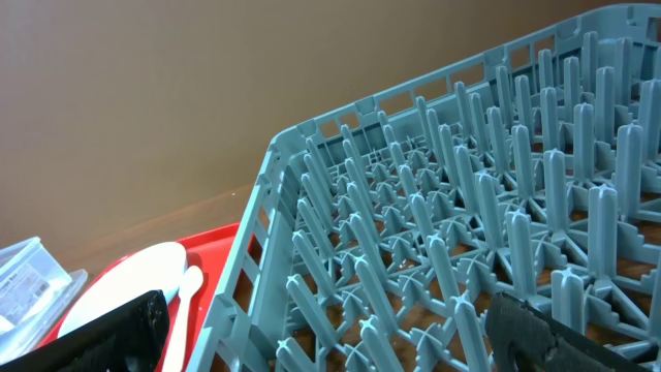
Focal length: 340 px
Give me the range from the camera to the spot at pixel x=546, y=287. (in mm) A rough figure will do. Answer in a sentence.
Measured from the camera, the spot at pixel x=546, y=287 is 249 millimetres away.
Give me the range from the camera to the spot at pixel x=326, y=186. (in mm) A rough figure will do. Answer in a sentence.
Measured from the camera, the spot at pixel x=326, y=186 is 457 millimetres away.
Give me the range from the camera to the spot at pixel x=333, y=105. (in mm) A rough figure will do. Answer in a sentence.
Measured from the camera, the spot at pixel x=333, y=105 is 595 millimetres away.
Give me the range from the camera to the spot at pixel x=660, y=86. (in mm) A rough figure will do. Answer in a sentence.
Measured from the camera, the spot at pixel x=660, y=86 is 290 millimetres away.
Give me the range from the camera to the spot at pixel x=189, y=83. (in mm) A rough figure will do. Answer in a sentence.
Measured from the camera, the spot at pixel x=189, y=83 is 578 millimetres away.
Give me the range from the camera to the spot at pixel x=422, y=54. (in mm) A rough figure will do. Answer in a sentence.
Measured from the camera, the spot at pixel x=422, y=54 is 552 millimetres away.
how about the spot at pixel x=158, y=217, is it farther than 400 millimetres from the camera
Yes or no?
Yes
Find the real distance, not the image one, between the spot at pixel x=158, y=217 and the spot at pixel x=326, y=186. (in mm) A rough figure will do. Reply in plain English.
Straight-line distance, the spot at pixel x=158, y=217 to the spot at pixel x=326, y=186: 440 millimetres.
